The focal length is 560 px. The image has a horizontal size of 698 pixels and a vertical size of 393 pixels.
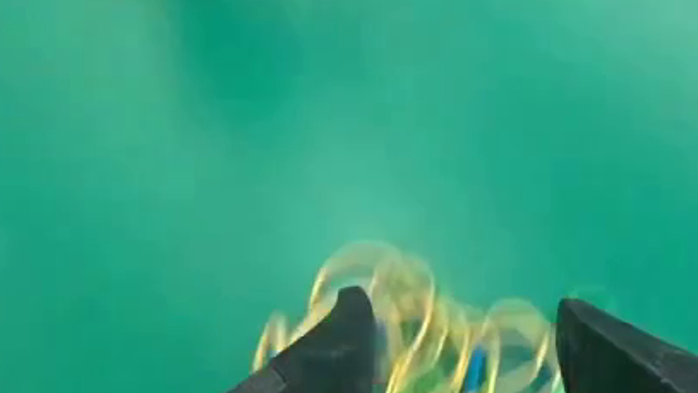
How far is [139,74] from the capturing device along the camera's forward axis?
30.9 cm

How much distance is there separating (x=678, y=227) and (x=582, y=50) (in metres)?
0.12

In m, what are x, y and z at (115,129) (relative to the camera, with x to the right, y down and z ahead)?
(-0.113, -0.032, 0.292)

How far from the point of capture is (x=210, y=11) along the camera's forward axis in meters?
0.33

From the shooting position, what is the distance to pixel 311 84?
0.31 meters

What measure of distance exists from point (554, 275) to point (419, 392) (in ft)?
0.31

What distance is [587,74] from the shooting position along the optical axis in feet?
1.07

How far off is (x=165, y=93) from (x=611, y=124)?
246 mm

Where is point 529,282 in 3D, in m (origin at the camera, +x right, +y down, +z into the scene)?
(0.088, 0.042, 0.262)

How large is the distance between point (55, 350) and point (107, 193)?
7.4 centimetres

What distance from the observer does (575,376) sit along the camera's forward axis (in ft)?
0.30

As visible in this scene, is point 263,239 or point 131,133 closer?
point 263,239

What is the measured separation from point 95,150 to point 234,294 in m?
0.10

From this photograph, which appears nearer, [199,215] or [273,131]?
[199,215]

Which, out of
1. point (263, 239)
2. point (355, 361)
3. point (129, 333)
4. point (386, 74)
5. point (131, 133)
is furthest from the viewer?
point (386, 74)

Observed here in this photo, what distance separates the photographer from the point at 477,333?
0.24 metres

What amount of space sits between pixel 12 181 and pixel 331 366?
0.25m

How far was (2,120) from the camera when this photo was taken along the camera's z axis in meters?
0.29

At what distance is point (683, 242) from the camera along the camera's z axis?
27.6cm

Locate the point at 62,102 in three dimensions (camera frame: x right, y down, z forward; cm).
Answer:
(-14.0, -4.6, 29.9)

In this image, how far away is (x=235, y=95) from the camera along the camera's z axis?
30.6 centimetres

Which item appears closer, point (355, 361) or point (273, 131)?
point (355, 361)

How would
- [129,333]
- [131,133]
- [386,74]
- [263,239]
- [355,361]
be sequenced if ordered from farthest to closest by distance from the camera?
[386,74] > [131,133] > [263,239] > [129,333] > [355,361]
